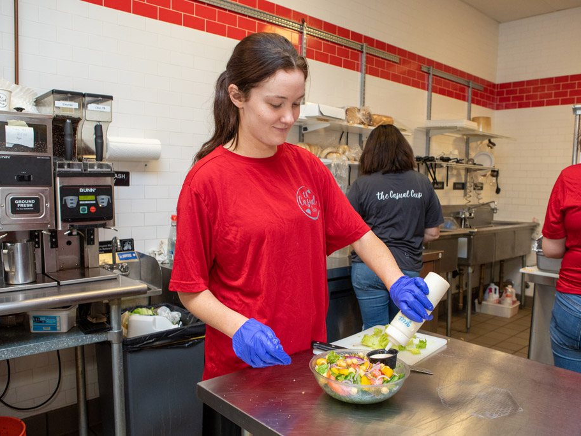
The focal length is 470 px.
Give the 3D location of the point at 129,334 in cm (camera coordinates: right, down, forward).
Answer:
(-90, 64, 264)

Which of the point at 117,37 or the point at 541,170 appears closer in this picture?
the point at 117,37

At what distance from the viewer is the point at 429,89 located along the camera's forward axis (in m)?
5.54

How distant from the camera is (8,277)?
2.17m

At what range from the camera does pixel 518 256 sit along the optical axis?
235 inches

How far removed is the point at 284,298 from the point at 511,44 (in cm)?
650

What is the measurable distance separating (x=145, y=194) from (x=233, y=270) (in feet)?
6.60

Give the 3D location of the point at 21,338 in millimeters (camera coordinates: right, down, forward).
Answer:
(-1232, 549, 2185)

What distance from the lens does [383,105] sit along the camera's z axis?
4.96 m

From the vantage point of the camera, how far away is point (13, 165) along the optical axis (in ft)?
6.84

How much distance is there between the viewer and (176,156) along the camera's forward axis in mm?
3357

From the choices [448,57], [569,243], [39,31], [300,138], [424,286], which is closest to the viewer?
[424,286]

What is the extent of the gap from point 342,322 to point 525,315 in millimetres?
3293

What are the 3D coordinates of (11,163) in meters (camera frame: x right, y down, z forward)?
(-1.22, -0.24, 2.08)

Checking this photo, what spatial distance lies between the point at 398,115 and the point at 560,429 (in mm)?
4404

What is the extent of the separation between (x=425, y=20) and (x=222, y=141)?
4702mm

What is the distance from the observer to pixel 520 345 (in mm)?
4520

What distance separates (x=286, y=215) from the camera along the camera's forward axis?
1.38 metres

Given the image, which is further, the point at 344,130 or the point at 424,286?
the point at 344,130

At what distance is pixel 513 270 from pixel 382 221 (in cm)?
401

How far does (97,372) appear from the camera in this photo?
2823mm

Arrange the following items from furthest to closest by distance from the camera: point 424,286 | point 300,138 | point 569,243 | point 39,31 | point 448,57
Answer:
point 448,57 > point 300,138 > point 39,31 > point 569,243 > point 424,286

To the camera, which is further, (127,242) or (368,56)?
(368,56)
